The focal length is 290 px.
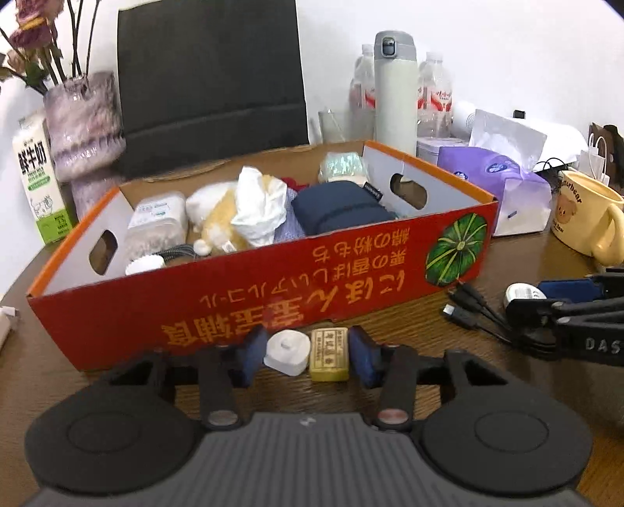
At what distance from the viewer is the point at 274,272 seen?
0.491 feet

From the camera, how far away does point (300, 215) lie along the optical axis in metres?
0.255

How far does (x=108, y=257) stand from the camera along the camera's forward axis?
0.225m

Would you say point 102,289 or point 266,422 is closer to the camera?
point 266,422

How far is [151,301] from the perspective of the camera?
13.7cm

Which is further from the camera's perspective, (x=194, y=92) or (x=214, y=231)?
(x=194, y=92)

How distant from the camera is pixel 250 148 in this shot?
367 millimetres

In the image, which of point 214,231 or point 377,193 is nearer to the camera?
point 214,231

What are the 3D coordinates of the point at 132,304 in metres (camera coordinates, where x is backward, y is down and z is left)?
(-0.134, 0.023, 0.095)

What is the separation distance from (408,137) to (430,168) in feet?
0.558

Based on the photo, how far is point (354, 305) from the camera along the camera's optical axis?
18.4cm

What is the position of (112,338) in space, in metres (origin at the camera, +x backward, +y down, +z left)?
(-0.143, 0.047, 0.119)

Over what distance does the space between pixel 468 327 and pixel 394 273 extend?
64mm

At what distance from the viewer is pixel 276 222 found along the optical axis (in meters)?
0.219

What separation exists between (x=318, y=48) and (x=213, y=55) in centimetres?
19.9

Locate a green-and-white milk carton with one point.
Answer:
(36, 179)

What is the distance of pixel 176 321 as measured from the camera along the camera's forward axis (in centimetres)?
14.9

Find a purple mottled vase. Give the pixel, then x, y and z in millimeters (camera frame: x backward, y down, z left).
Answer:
[84, 125], at (-278, -186, 309)

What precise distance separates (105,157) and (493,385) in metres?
0.464
